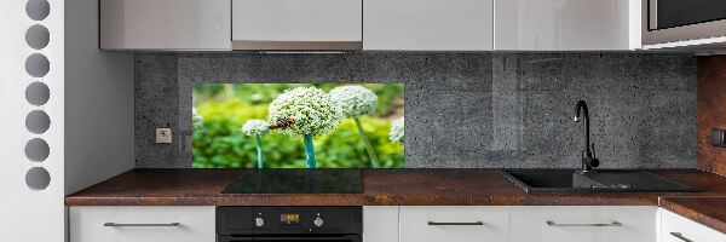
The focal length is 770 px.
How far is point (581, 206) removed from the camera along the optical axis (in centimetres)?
250

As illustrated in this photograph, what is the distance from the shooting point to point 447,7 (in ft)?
9.31

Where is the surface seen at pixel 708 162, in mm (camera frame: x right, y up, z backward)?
(1419, -171, -3156)

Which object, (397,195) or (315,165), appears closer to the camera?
(397,195)

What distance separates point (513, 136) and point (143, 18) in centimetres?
157

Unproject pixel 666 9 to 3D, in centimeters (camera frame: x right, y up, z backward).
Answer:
(102, 38, -258)

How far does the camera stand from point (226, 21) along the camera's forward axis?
9.29 feet

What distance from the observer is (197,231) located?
2.51 metres

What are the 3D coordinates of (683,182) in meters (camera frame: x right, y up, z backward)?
(1.18, -0.23, -2.83)

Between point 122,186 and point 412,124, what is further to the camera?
point 412,124

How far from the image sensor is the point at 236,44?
111 inches

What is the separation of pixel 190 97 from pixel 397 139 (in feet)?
2.93

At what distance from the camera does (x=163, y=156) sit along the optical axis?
3258mm

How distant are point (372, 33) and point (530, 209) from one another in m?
0.86

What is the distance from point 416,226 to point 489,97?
923 millimetres

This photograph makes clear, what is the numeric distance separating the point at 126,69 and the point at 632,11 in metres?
2.00

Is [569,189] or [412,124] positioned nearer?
[569,189]

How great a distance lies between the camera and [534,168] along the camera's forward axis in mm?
3252

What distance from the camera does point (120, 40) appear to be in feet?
9.20

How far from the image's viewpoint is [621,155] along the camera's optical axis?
326cm

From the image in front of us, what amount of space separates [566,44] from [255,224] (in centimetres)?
132
